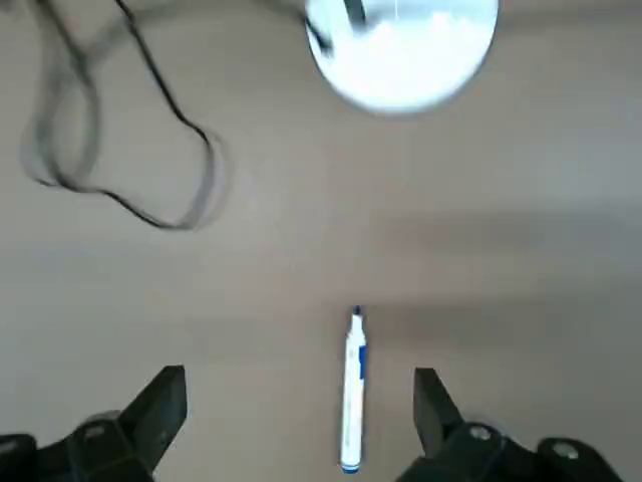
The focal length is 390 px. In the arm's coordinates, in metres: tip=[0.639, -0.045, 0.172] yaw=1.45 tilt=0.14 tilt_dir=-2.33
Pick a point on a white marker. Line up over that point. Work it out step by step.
White marker: at (355, 341)
Spot straight below the gripper: (339, 297)
Error right in the image: about 0.014 m
Error up in the image: about -0.037 m
Image right, in the arm's axes = (cos(yaw), sin(yaw)) = (cos(1.45), sin(1.45)) = (0.121, 0.993)
Image up, in the arm's axes = (-sin(yaw), cos(yaw)) = (-0.993, 0.121)
Move = error right * image right + error up * image up = 0.014 * (0.121, 0.993) + (-0.037) * (-0.993, 0.121) = (0.038, 0.009) m
Goal = tip + move = (0.639, -0.045) + (0.038, 0.009) = (0.677, -0.036) m
Length of the move = sqrt(0.038^2 + 0.009^2) = 0.039 m
Already lined up (within 0.02 m)? 0.039 >= 0.02, so no
